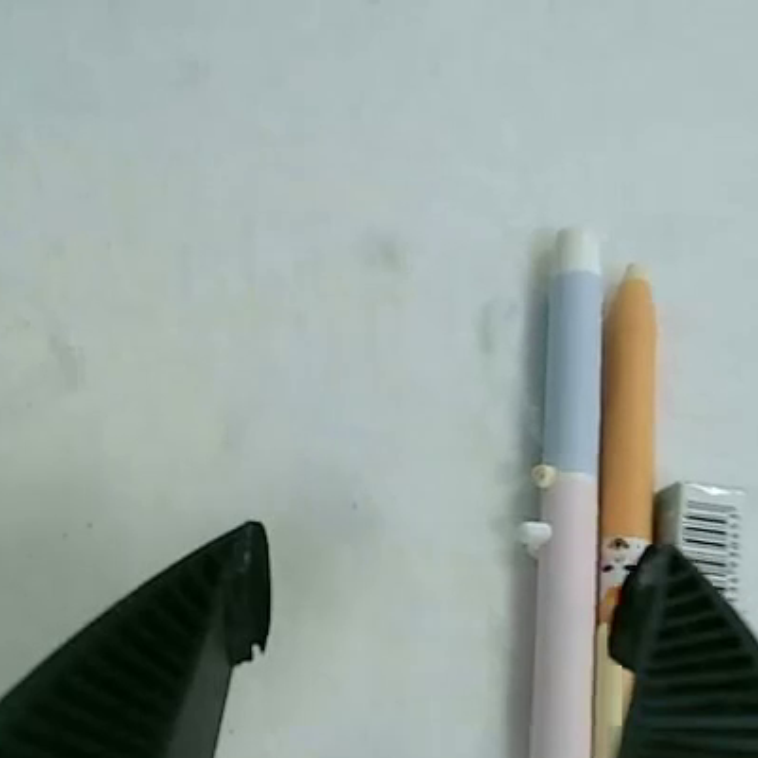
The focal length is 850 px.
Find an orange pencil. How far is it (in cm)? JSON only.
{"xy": [628, 416], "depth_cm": 19.9}
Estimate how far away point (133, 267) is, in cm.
22.0
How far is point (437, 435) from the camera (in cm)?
20.5
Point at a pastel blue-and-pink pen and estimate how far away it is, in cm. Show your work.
Position in the image: (558, 549)
Endpoints: (531, 553), (595, 554)
Size in pixels = sqrt((595 - 531)**2 + (554 - 553)**2) = 64 px
Actual size ~ 1.4 cm
Distance from the camera = focal length * actual size / size in pixels = 850 * 1.4 / 64 = 18.6 cm
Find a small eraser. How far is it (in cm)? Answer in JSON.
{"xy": [707, 537], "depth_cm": 18.6}
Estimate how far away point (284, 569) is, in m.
0.194
